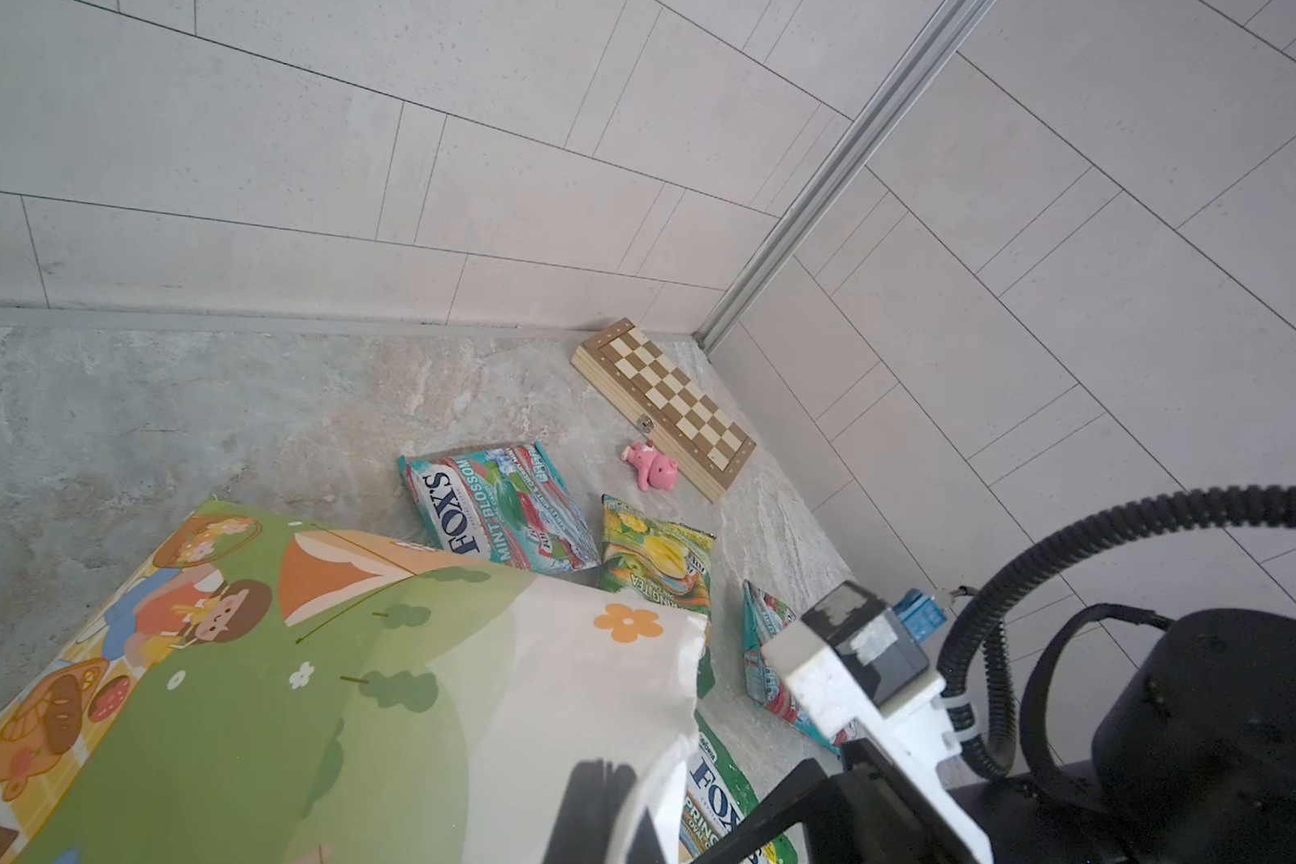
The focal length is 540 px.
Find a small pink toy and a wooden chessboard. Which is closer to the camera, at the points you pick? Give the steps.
Small pink toy: pixel (655, 467), depth ≈ 62.2 cm
Wooden chessboard: pixel (617, 358), depth ≈ 68.5 cm
Compare the depths: 62.2 < 68.5
Closer to the camera: small pink toy
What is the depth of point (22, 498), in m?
0.333
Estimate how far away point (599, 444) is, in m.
0.617
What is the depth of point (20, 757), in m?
0.179
